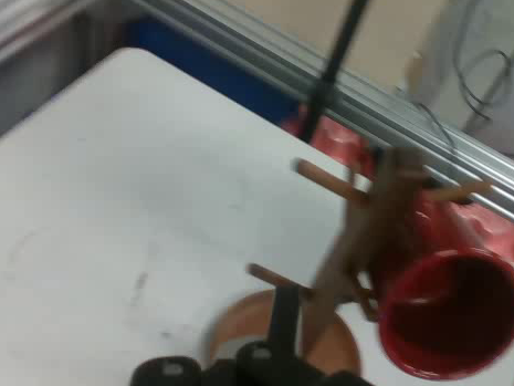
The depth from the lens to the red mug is 49.9 cm.
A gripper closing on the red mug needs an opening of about 10.4 cm.
